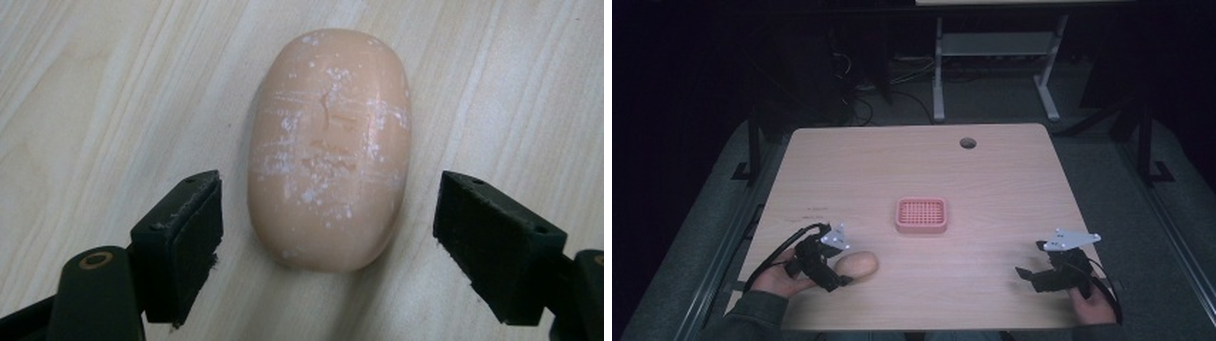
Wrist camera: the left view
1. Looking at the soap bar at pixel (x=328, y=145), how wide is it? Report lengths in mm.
about 58mm
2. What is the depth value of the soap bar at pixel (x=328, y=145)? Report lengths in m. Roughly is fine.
about 0.11m
